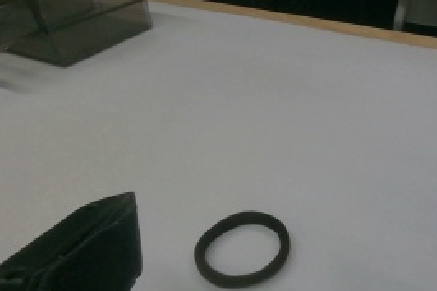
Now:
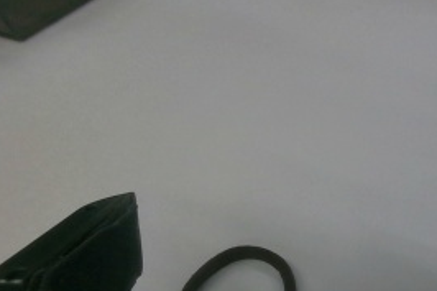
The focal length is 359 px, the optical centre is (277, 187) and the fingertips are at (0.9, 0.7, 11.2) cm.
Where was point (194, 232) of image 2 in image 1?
[210, 202]
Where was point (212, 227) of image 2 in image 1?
[225, 200]
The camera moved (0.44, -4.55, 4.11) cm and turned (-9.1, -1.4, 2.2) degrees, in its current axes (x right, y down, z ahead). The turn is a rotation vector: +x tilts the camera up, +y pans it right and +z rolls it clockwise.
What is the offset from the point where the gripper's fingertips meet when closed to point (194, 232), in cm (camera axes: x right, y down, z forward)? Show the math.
Same point in image 1: (210, 202)
Lens distortion: small
Without the rotation = (210, 202) rotated by (9.1, 1.4, -2.2) degrees = (218, 147)
Shift in y = 147 - 232 = -85 px
Pixels from centre = 147 - 187 = -40 px
Depth = (focal length * move down - pixels from centre * move ahead) / shift = (359 * (-4.55) - (-40) * 4.11) / (-85) = (-1633.45 - (-164.4)) / (-85) = -1469.05 / (-85) = 17.3 cm
Right of the camera = (x - centre x) * depth / focal length = (194 - 277) * 17.3 / 359 = -4.0 cm
Down from the camera = (y - centre y) * depth / focal length = (232 - 187) * 17.3 / 359 = 2.2 cm
Offset = (right, down, depth) - fingertips = (-4.0, 2.2, 17.3) - (0.9, 0.7, 11.2) = (-4.9, 1.5, 6.1) cm
Would closing now pinch that exact spot? no
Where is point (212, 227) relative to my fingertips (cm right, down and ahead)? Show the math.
Same point in image 1: (225, 200)
Lens distortion: small
Without the rotation = (225, 200) rotated by (9.1, 1.4, -2.2) degrees = (233, 145)
Shift in y = 145 - 227 = -82 px
Pixels from centre = 145 - 187 = -42 px
Depth = (focal length * move down - pixels from centre * move ahead) / shift = (359 * (-4.55) - (-42) * 4.11) / (-82) = (-1633.45 - (-172.62)) / (-82) = -1460.83 / (-82) = 17.8 cm
Right of the camera = (x - centre x) * depth / focal length = (212 - 277) * 17.8 / 359 = -3.2 cm
Down from the camera = (y - centre y) * depth / focal length = (227 - 187) * 17.8 / 359 = 2.0 cm
Offset = (right, down, depth) - fingertips = (-3.2, 2.0, 17.8) - (0.9, 0.7, 11.2) = (-4.1, 1.3, 6.6) cm
Would closing now pinch that exact spot? no
